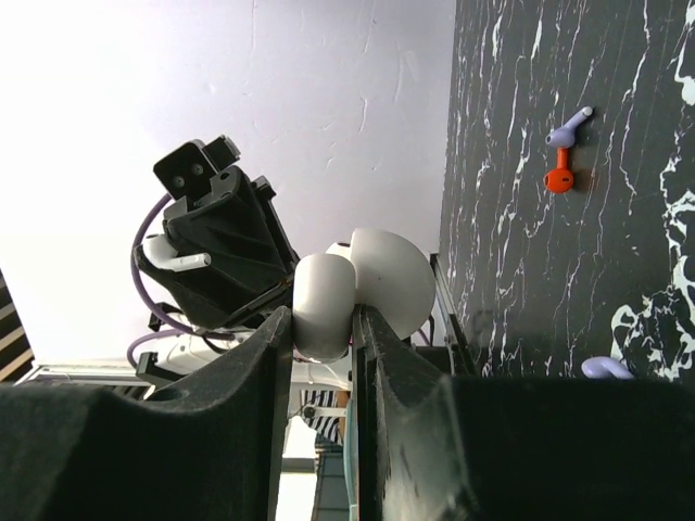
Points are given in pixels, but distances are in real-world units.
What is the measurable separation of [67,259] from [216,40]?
1.837ft

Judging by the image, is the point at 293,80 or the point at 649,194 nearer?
the point at 649,194

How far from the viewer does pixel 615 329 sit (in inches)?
8.53

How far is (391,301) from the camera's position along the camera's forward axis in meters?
0.146

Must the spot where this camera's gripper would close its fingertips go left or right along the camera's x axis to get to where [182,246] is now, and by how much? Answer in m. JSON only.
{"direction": "left", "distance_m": 0.071}

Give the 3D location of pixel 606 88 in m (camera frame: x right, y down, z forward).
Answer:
(0.139, -0.095, 0.227)

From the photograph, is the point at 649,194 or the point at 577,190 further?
the point at 577,190

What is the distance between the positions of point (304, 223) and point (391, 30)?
36.6 cm

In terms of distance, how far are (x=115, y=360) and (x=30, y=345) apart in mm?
208

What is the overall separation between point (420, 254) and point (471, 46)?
494 millimetres

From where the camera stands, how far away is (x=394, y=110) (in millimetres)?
736

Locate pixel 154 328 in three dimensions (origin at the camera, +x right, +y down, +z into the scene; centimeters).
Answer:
(-23.4, 7.7, 51.5)

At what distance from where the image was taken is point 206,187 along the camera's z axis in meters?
0.335

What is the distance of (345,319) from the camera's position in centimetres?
13.1

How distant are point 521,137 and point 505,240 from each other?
0.309ft

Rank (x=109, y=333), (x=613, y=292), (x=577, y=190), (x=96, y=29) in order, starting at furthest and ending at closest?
(x=109, y=333)
(x=96, y=29)
(x=577, y=190)
(x=613, y=292)

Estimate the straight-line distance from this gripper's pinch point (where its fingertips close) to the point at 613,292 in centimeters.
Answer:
16.1

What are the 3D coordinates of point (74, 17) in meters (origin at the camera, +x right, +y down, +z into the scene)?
(-0.458, -0.413, 0.707)

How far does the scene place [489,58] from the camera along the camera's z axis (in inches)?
18.01

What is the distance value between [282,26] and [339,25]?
0.305ft

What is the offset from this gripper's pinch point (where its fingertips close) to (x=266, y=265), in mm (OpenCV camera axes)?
(-40, -16, 100)

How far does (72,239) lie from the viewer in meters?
0.881

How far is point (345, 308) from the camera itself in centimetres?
13.1

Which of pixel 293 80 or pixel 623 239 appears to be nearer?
pixel 623 239

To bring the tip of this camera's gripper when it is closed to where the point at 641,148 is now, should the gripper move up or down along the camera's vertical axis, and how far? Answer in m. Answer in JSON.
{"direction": "up", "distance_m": 0.071}

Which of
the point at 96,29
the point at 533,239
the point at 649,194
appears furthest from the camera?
the point at 96,29

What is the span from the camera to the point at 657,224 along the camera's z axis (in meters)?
0.185
